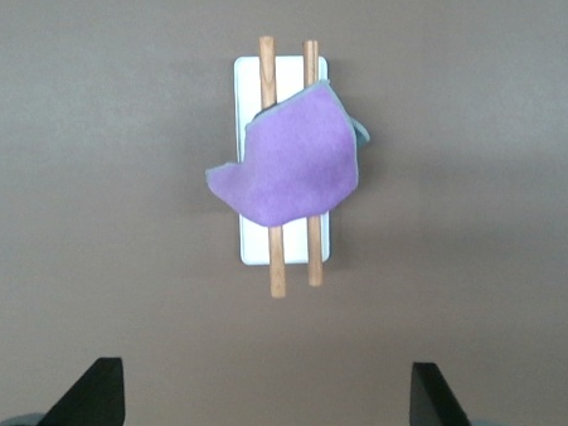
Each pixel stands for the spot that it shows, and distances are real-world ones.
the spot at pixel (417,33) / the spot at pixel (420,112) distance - 9 centimetres
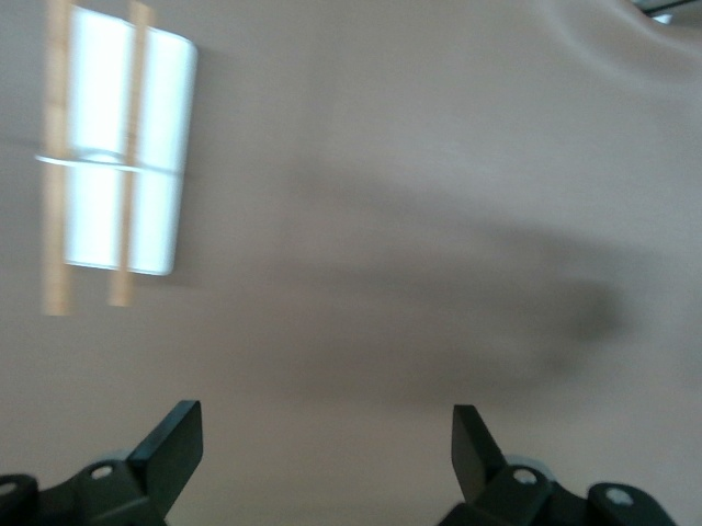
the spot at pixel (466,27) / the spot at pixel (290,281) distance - 35 centimetres
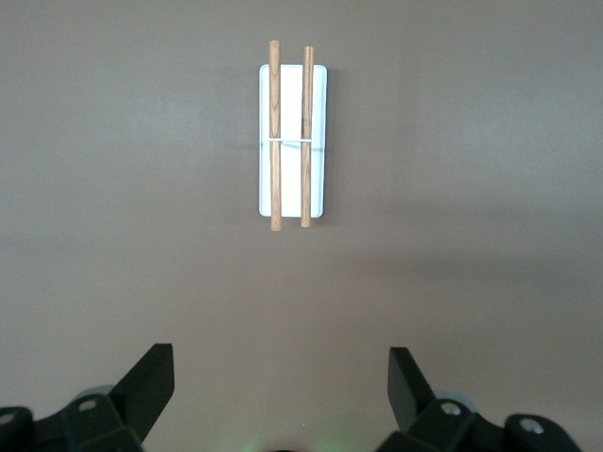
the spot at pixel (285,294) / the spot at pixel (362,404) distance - 25 centimetres
